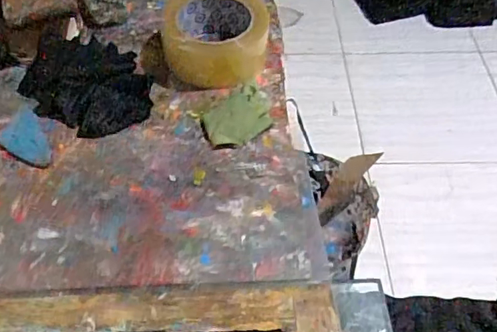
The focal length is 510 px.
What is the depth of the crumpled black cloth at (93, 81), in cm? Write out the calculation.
Opposite edges: (17, 89), (151, 89)
True span ≈ 14.2 cm
Span in pixels = 151 - 17 = 134 px
Distance = focal length · true span / span in pixels = 510 · 14.2 / 134 = 54.0 cm
